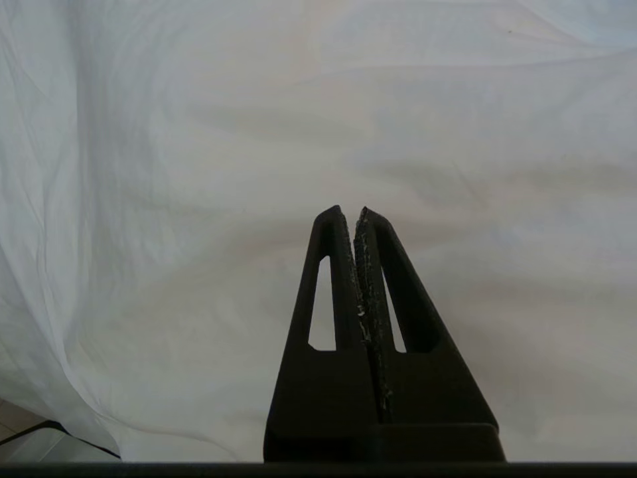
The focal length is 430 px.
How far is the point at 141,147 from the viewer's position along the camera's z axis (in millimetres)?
235

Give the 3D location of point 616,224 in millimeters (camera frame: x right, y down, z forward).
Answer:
(144, -7, 204)

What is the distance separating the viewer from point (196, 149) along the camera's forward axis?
222mm

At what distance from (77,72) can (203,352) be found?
0.198m

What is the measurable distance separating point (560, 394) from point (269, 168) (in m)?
0.172

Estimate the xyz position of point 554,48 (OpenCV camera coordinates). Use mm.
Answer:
(115, -92, 206)

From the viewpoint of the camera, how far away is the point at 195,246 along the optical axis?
217mm

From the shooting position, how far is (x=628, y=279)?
20.0cm

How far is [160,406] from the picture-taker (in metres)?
0.218

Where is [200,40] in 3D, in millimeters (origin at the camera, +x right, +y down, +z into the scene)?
(-64, -108, 234)

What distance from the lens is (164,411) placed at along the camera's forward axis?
0.217 m

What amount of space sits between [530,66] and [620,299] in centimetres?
11.9

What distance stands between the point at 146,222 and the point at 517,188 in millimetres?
188

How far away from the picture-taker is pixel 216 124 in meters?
0.222

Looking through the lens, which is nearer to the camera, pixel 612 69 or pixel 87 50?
pixel 612 69

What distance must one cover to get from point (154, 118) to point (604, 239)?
0.239m

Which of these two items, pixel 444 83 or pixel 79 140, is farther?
pixel 79 140

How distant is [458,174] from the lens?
0.200 meters

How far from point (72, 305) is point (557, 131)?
11.10 inches

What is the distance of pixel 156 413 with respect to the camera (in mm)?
219

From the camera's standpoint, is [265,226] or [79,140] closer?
[265,226]
